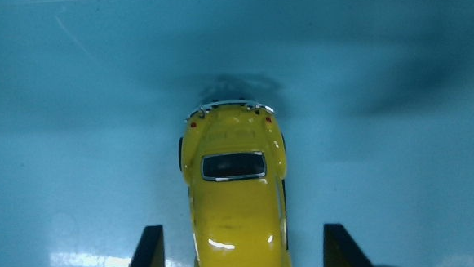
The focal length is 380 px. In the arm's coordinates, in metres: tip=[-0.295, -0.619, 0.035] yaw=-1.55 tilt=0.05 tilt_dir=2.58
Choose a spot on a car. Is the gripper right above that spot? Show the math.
Car: at (232, 145)
Spot straight below the gripper: (242, 242)
Gap right in the picture ≈ -0.003 m
Gap up in the picture ≈ 0.042 m
Picture right, in the arm's axes = (cos(yaw), sin(yaw)) = (cos(-1.55), sin(-1.55)) = (0.021, -1.000)
Picture up, in the arm's axes = (-sin(yaw), cos(yaw)) = (1.000, 0.021)
Move = gap right × picture right + gap up × picture up = -0.003 × (0.021, -1.000) + 0.042 × (1.000, 0.021) = (0.042, 0.004) m
New position = tip + move = (-0.295, -0.619) + (0.042, 0.004) = (-0.253, -0.615) m
Length of the move = √(0.042² + 0.004²) = 0.042 m
Lined up (within 0.02 m)? 0.042 ≥ 0.02, so no
